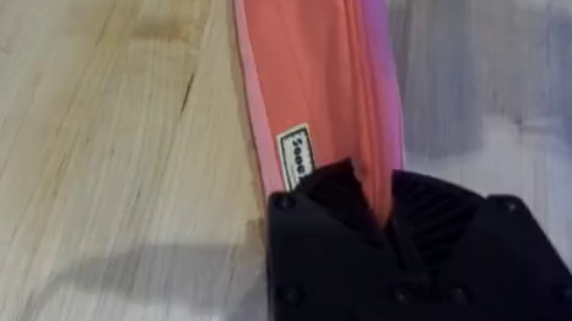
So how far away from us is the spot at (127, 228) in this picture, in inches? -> Somewhere near 9.7 in.
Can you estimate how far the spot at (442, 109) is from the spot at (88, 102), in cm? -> It's about 22.3 cm.
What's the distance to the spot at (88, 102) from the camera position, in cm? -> 27.0 cm from the camera.
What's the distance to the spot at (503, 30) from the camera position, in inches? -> Somewhere near 12.5 in.
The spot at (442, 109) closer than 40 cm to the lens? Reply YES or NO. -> YES.
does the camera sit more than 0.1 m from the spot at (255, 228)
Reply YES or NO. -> YES.
